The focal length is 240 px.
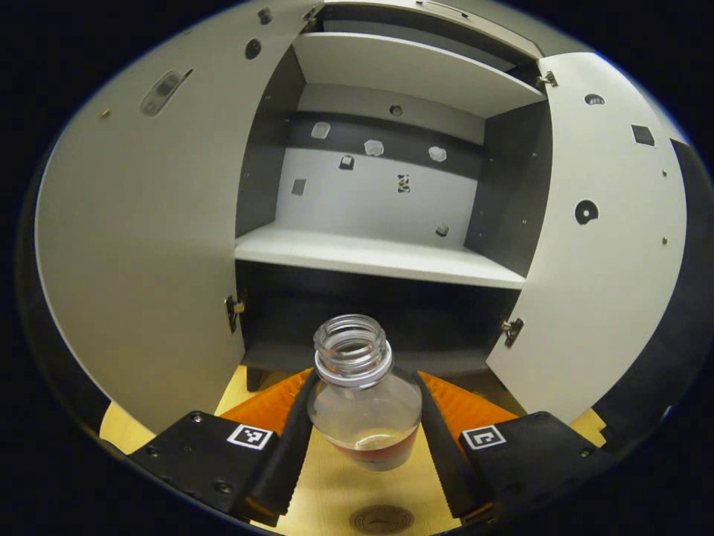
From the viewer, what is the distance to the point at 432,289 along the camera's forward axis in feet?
1.805

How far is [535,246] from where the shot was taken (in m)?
0.315

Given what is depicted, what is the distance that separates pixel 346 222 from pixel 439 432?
1.722 ft

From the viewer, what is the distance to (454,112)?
0.455 meters

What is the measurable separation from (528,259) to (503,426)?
37.2 centimetres

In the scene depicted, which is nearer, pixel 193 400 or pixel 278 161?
pixel 193 400

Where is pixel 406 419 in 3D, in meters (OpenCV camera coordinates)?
(0.023, 0.083, 0.092)

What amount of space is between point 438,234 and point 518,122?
0.391 metres

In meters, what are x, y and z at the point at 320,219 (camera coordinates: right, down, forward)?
(-0.088, -0.131, 0.546)

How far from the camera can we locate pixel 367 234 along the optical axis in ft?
1.862

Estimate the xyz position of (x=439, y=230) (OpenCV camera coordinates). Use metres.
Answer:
(0.211, -0.110, 0.575)

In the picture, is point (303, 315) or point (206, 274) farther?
point (303, 315)

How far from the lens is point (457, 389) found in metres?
0.107

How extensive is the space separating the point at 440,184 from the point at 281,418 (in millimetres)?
594

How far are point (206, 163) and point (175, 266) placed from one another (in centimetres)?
10.9

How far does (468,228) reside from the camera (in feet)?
1.848

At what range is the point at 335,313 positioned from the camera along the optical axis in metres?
0.456

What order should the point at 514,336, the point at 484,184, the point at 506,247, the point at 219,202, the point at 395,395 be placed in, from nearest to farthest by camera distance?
the point at 395,395 → the point at 219,202 → the point at 514,336 → the point at 506,247 → the point at 484,184

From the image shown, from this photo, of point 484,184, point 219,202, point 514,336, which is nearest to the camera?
point 219,202

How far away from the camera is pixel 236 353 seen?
281mm

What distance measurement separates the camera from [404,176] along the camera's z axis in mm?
519

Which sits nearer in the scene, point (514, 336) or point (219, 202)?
point (219, 202)

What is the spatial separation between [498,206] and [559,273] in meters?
0.257
